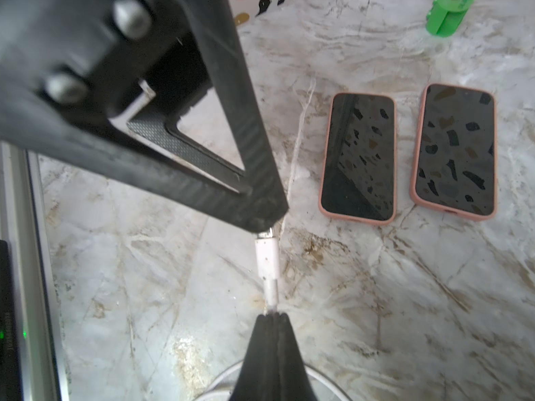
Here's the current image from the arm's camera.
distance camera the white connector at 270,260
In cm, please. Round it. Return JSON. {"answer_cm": 9}
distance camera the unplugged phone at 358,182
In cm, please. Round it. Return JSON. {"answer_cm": 23}
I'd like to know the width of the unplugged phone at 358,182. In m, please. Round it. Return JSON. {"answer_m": 0.07}
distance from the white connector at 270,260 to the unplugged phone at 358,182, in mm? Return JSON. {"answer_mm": 171}
